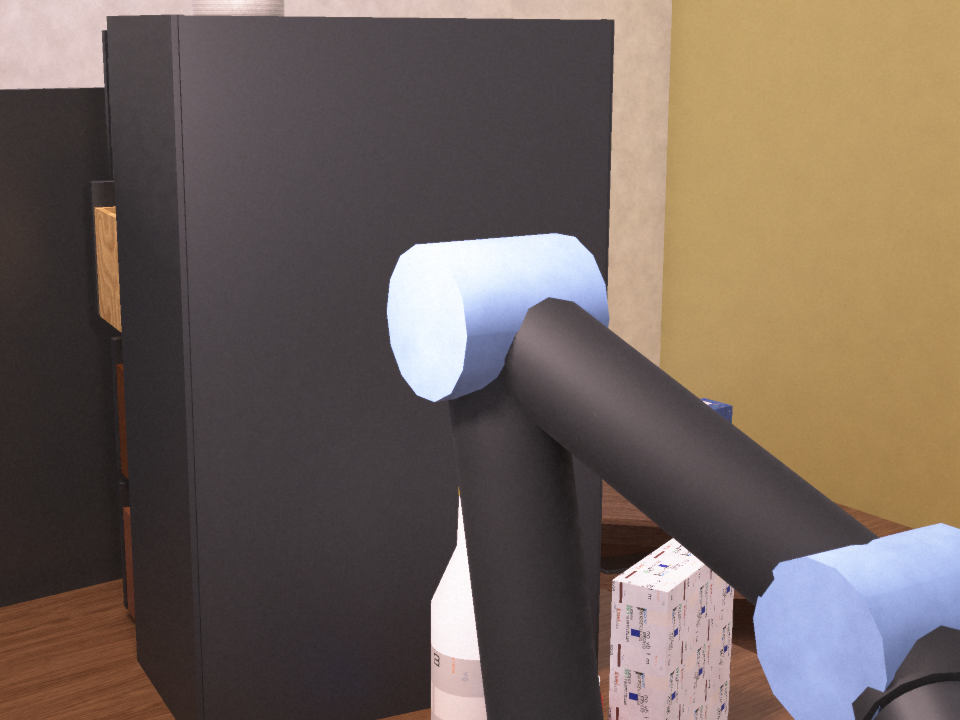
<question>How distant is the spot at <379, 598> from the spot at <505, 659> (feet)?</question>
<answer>That's roughly 1.4 feet.</answer>
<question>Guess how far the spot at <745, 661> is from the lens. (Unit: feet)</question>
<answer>That's 5.2 feet.</answer>
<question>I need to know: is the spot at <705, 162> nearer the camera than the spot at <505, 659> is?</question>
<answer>no</answer>
